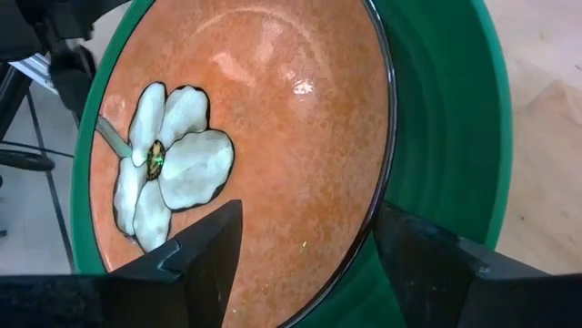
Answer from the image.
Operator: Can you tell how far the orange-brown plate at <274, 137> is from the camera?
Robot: 15.8 cm
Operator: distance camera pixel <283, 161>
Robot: 15.2 cm
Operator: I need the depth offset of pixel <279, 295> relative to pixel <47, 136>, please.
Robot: -217.0 cm
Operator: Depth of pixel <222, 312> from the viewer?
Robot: 8.2 cm
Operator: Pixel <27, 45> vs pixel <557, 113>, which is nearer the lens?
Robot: pixel <557, 113>
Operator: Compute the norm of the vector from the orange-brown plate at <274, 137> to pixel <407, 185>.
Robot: 7.1 cm
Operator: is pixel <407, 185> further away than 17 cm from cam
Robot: nope
